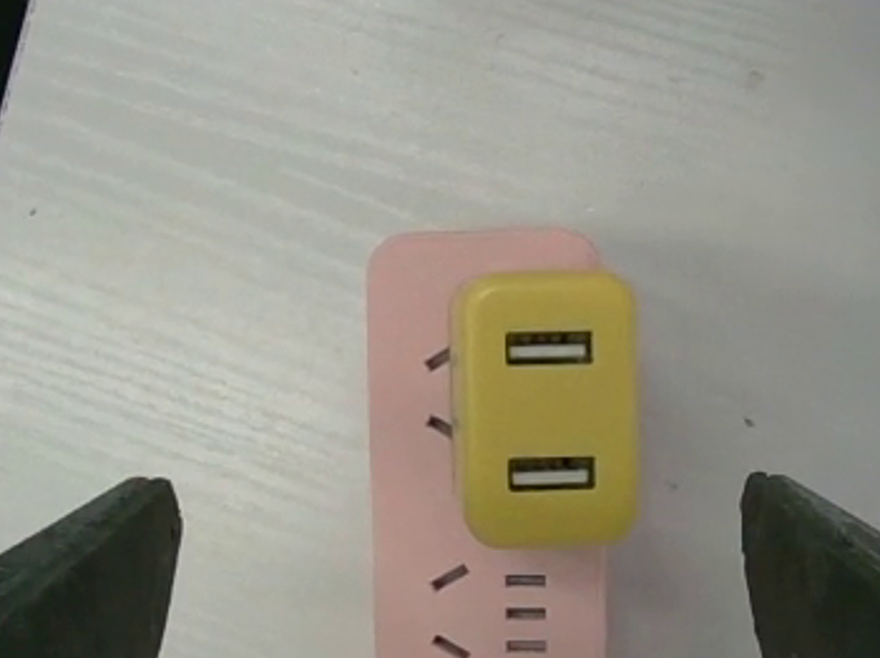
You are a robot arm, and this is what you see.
Please provide the camera-relative position of the yellow plug as an (x, y, z) triple in mm, using the convention x forward, y right, z up.
Answer: (155, 11, 3)
Report x, y, z in mm for the pink power strip, relative to the camera, with axes x forward, y right, z up.
Answer: (204, 5, -45)
